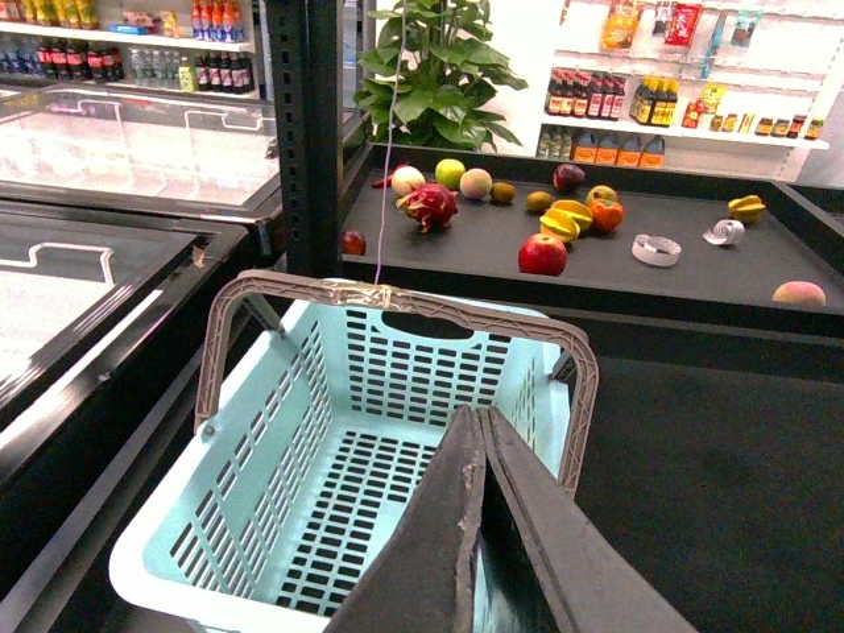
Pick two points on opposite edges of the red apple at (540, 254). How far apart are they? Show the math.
Physical span: about 9.4 cm
Opposite edges: (518, 254), (566, 254)
Apparent span = 566 - 518 = 48 px
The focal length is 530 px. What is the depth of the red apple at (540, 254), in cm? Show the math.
Distance = focal length * physical span / apparent span = 530 * 9.4 / 48 = 103.8 cm
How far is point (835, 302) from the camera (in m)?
1.100
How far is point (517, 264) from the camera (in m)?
1.144
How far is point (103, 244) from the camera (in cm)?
81.5
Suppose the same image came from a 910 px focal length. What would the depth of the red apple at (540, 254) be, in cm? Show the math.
Distance = focal length * physical span / apparent span = 910 * 9.4 / 48 = 178.2 cm
